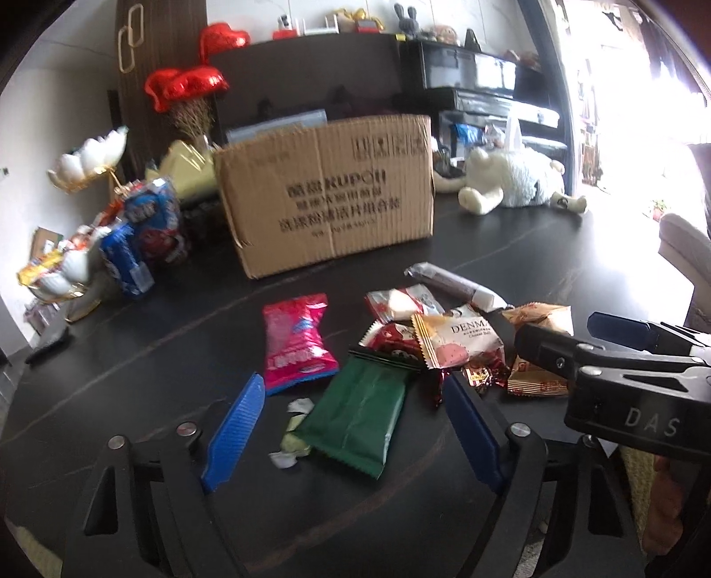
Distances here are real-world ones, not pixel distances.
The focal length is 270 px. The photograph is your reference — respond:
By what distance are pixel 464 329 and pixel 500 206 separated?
35.8 cm

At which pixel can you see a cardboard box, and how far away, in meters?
[329,196], 0.260 meters

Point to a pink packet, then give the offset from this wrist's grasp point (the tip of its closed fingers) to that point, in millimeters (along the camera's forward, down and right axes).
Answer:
(296,343), offset (62, -6, -40)

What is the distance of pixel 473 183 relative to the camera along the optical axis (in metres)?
0.432

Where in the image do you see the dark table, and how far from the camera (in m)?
(511, 240), 0.320 m

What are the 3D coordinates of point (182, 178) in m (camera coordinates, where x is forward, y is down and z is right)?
(0.402, -0.233, -0.319)

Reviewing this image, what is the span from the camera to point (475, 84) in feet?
4.381

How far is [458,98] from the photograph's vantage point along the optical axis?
1.134m

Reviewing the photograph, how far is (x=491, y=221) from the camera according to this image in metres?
0.370

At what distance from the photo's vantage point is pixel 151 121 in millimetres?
1071

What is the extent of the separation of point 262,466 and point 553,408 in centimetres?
20.0

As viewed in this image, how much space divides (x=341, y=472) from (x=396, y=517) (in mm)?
43

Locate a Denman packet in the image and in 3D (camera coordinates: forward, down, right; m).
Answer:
(462, 343), at (0.168, 0.027, 0.073)

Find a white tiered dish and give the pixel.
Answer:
(89,156)

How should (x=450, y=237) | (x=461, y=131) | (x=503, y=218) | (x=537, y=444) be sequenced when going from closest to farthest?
(x=537, y=444) < (x=450, y=237) < (x=503, y=218) < (x=461, y=131)

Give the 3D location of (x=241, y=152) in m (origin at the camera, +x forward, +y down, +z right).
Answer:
(0.206, -0.136, -0.100)

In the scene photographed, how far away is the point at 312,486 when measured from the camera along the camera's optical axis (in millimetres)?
132

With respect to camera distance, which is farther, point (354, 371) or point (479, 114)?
point (479, 114)

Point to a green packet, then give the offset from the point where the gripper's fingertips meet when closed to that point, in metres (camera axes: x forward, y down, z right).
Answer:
[356, 414], offset (0.013, 0.027, 0.003)

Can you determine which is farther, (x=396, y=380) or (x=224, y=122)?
(x=224, y=122)

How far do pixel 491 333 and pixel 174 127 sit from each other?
1.888 metres

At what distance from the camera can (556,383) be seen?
145 millimetres

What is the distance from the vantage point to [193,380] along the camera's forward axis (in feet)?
0.651
